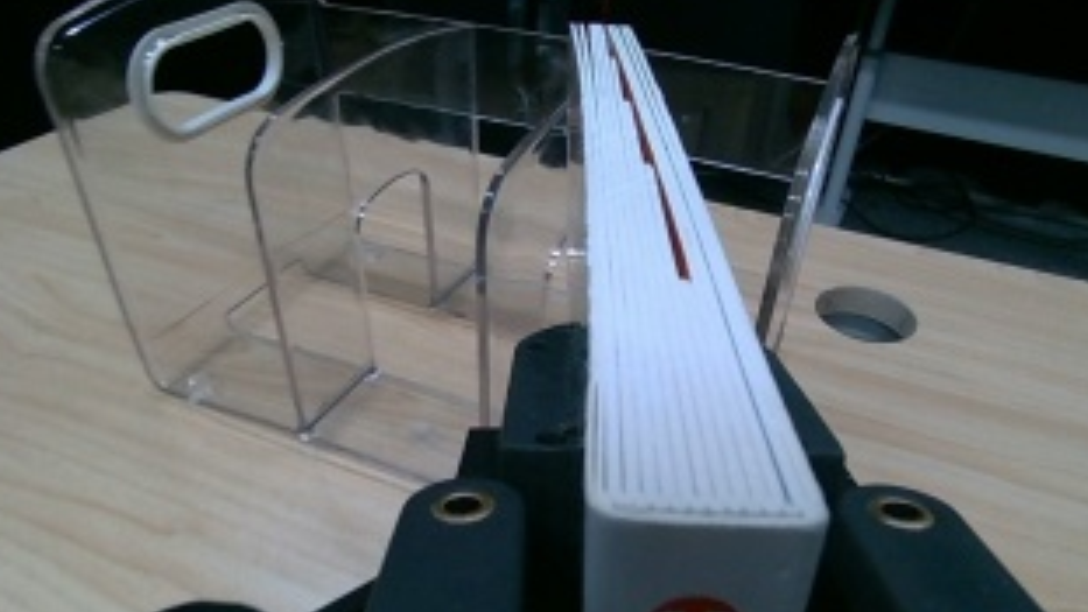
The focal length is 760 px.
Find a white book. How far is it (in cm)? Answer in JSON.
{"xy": [676, 382], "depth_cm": 7.4}
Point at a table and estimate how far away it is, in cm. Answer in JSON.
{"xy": [47, 526], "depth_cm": 26.7}
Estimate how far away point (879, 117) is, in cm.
161.8
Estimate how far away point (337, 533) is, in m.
0.27
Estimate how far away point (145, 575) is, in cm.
25.1
